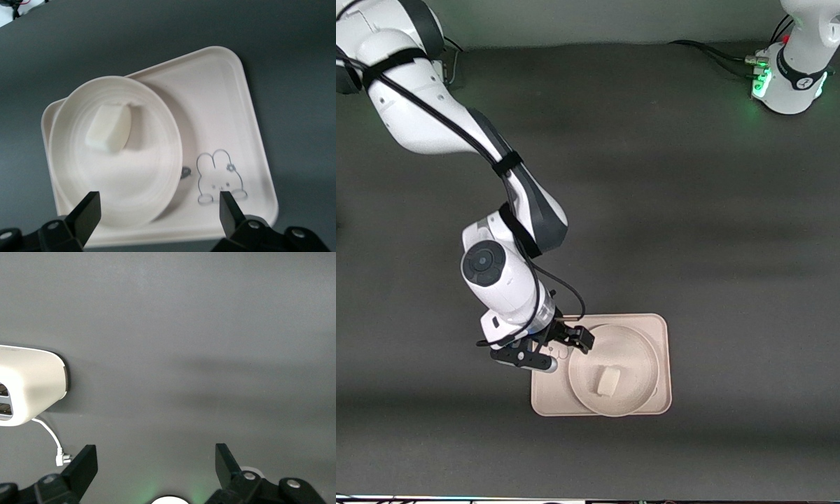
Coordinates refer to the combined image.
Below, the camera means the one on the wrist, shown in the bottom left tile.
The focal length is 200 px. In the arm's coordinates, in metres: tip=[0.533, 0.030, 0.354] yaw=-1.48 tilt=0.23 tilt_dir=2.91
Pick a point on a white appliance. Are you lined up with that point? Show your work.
White appliance: at (32, 386)
Where the gripper would land: (176, 361)
Offset right in the picture ≈ -0.282 m
Offset up in the picture ≈ -0.021 m
Picture right, in the arm's axes = (cos(yaw), sin(yaw)) = (cos(-1.48), sin(-1.48)) = (0.091, -0.996)
Picture up, in the arm's axes = (-sin(yaw), cos(yaw)) = (0.996, 0.091)
Move = offset right × picture right + offset up × picture up = -0.282 × (0.091, -0.996) + (-0.021) × (0.996, 0.091) = (-0.047, 0.279) m
New position = tip + move = (0.533, 0.030) + (-0.047, 0.279) = (0.486, 0.309) m
Length of the move = √((-0.047)² + 0.279²) = 0.283 m
Lined up (within 0.02 m)? 0.283 ≥ 0.02, so no
